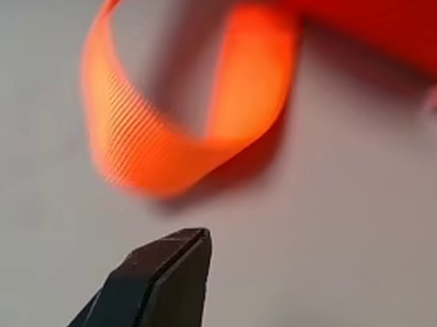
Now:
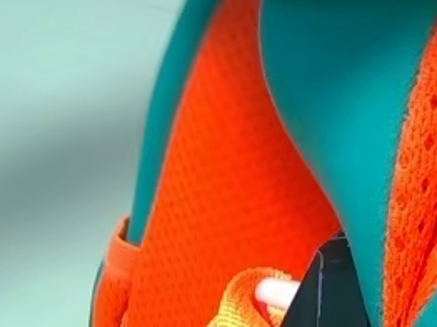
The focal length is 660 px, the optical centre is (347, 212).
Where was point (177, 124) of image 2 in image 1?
out of view
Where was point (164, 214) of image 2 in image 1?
out of view
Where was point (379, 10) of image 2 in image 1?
out of view
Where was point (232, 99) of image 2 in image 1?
out of view
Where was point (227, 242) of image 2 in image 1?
out of view
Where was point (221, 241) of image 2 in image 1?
out of view
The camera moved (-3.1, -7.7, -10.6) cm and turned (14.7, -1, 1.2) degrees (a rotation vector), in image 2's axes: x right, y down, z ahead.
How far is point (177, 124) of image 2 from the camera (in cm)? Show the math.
In image 1: out of view, so can't triangulate
Estimated depth ≈ 16.4 cm
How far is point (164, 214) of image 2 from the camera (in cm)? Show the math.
In image 1: out of view, so can't triangulate
Estimated depth ≈ 17.4 cm
